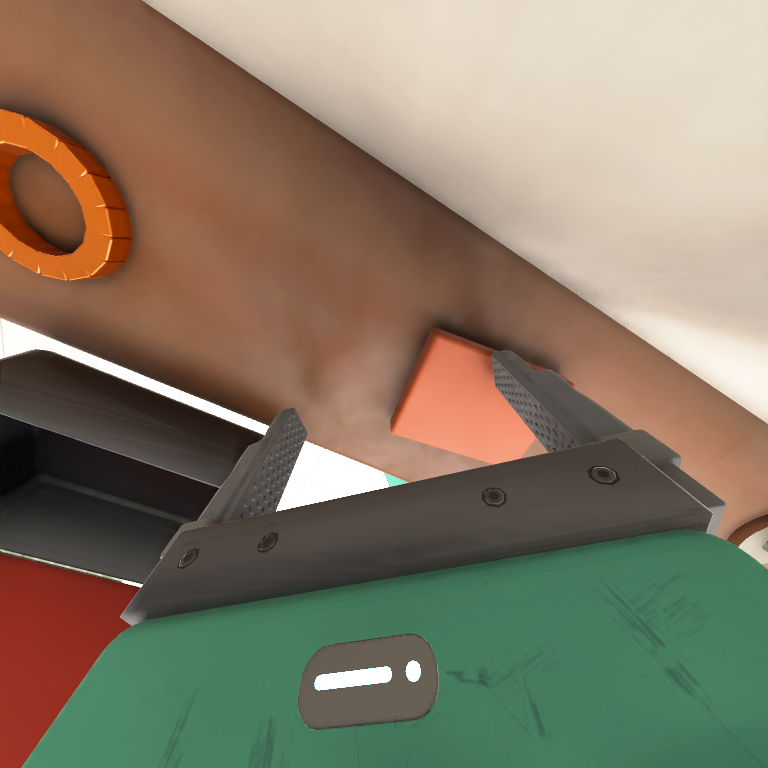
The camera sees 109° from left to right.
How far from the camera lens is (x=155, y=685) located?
4.3cm

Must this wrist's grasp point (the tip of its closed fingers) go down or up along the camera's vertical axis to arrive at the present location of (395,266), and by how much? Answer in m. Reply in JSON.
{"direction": "up", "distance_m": 0.068}

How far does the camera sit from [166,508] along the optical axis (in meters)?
0.220

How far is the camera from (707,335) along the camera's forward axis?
96 mm

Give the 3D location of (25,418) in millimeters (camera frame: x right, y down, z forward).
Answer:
(-166, 16, 125)

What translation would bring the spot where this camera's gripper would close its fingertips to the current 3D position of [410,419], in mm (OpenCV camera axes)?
(11, 15, 13)

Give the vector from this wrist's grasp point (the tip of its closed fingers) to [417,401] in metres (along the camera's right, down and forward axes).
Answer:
(0.015, 0.003, 0.007)

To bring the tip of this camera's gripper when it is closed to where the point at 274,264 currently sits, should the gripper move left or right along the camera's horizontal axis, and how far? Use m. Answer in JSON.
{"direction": "left", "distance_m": 0.062}

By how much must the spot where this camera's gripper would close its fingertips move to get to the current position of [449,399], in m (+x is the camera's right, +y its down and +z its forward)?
(0.034, 0.002, 0.007)

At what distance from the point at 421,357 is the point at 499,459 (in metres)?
0.089

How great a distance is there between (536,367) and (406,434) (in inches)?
3.39

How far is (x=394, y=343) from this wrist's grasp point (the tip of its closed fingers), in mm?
32

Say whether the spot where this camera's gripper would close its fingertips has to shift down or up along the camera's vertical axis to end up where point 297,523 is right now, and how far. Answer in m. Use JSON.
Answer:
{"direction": "down", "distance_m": 0.026}

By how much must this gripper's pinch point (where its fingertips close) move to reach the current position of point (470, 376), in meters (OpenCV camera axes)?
(0.044, -0.011, 0.000)

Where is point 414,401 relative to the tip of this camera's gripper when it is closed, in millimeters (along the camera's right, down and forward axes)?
(13, 3, 7)

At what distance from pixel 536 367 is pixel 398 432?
0.090 m

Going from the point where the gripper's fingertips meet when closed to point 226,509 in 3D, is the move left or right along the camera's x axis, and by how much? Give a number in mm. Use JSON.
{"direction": "left", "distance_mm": 60}

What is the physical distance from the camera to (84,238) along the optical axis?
0.412 feet

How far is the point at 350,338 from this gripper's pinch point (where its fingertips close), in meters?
0.042

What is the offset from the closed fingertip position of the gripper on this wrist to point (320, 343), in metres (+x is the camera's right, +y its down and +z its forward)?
(-0.042, -0.031, 0.008)
